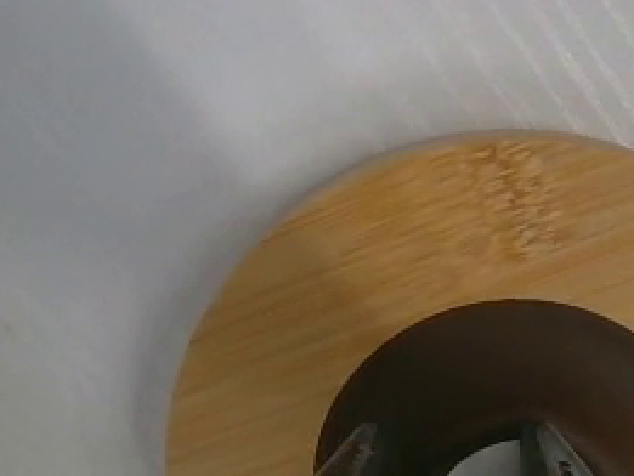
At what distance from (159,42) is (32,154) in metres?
0.03

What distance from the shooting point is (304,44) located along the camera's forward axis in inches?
6.07

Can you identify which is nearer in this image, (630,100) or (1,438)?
(630,100)

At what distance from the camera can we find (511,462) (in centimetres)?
16.4

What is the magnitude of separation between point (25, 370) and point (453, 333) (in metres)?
0.08

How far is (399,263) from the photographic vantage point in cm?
15.8

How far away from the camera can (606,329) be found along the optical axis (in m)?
0.15

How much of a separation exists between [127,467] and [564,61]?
0.11 meters

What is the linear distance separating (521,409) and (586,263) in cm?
2.7

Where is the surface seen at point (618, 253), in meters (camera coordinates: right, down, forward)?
(0.050, 0.002, 0.152)

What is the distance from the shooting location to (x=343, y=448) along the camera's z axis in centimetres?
13.1

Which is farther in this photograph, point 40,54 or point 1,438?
point 1,438

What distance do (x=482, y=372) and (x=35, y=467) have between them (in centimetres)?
8.6

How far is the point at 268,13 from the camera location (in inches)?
6.05

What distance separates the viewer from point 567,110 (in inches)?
5.96

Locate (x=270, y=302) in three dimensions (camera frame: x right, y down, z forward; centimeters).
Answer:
(-0.7, 1.1, 16.2)

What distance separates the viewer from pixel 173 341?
0.17 metres

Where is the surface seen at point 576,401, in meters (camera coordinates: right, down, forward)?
(0.043, 0.027, 0.152)

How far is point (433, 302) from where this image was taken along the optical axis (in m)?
0.16

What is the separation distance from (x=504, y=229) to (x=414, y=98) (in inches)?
1.00

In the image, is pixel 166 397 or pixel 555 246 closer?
pixel 555 246
